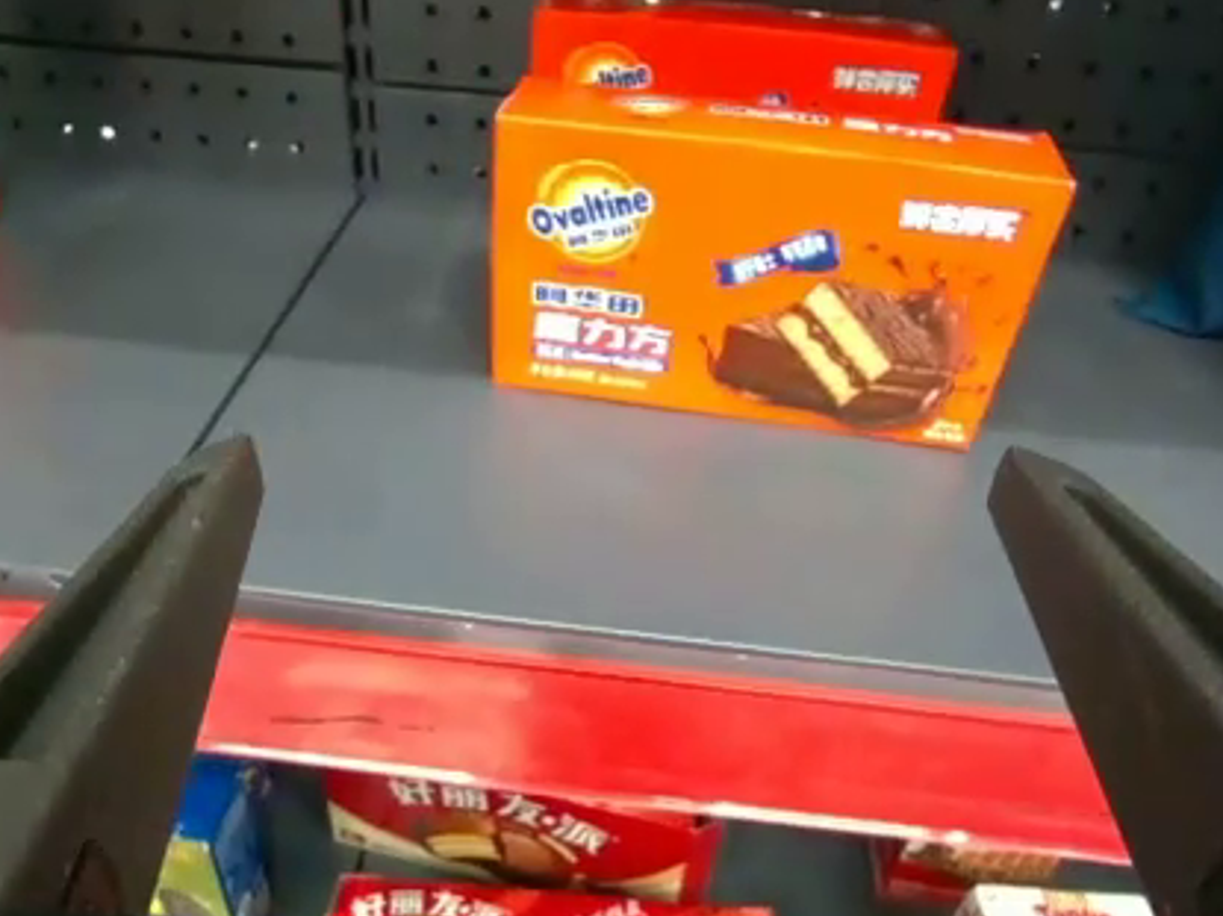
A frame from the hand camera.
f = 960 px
In the real world, the longest dimension of the orange box @ column 767, row 263 is about 15 centimeters.
The true width of the orange box @ column 767, row 263 is 9 centimeters.
The depth of the orange box @ column 767, row 263 is 28 centimeters.
